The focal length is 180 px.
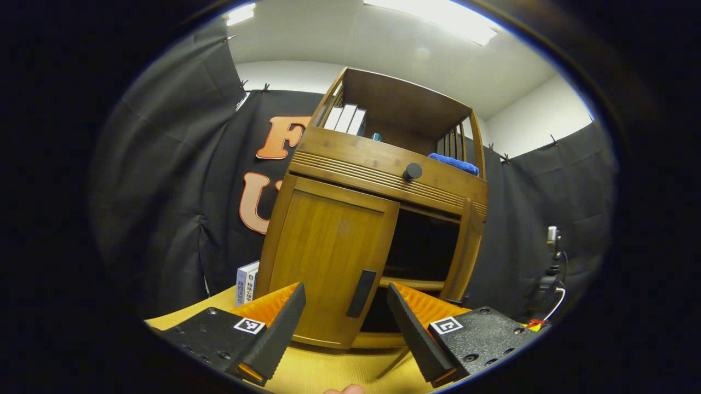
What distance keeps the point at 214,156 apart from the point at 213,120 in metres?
0.23

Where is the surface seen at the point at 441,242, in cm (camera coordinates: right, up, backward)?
(34.0, -17.8, -56.2)

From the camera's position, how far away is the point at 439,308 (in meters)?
0.09

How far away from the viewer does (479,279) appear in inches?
27.44

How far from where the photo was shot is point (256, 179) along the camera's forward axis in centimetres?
78.7

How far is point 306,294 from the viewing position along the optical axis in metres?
0.34

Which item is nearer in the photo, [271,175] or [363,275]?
[363,275]

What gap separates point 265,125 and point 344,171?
745 millimetres

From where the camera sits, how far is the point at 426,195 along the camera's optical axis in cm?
39.4

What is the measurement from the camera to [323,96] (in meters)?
0.89

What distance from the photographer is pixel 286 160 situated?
79.0 centimetres

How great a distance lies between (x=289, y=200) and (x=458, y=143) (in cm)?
72.1

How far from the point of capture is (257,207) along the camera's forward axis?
30.70 inches

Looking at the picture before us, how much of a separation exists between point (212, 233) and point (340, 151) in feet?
2.85

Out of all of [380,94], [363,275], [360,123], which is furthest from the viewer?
[380,94]

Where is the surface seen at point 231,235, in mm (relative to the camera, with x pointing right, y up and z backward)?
(-641, -224, -782)

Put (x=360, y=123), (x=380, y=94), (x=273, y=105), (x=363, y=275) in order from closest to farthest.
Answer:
(x=363, y=275)
(x=360, y=123)
(x=380, y=94)
(x=273, y=105)

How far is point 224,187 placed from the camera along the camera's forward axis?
0.77 m

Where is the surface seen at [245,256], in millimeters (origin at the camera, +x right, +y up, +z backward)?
(-557, -347, -775)

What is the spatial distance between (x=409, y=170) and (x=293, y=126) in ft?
2.34

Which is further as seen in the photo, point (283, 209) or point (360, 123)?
point (360, 123)

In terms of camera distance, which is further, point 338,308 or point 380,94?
point 380,94

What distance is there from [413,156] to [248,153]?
817 millimetres
